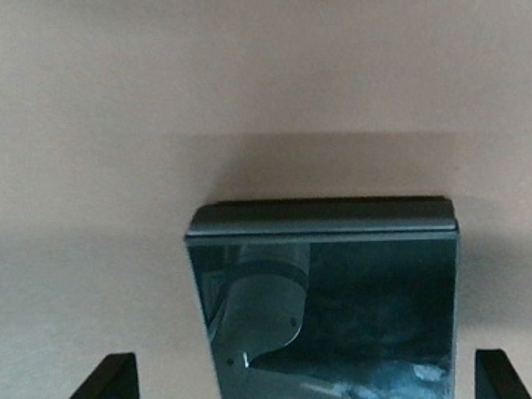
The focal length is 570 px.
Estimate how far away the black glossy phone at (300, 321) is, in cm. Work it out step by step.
Physical span ≈ 6.8 cm
Opposite edges: (203, 321), (452, 321)
Apparent span = 452 - 203 = 249 px
Depth = focal length × physical span / apparent span = 570 × 6.8 / 249 = 15.6 cm
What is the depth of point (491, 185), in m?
0.154
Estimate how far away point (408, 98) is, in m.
0.144
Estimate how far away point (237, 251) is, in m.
0.149
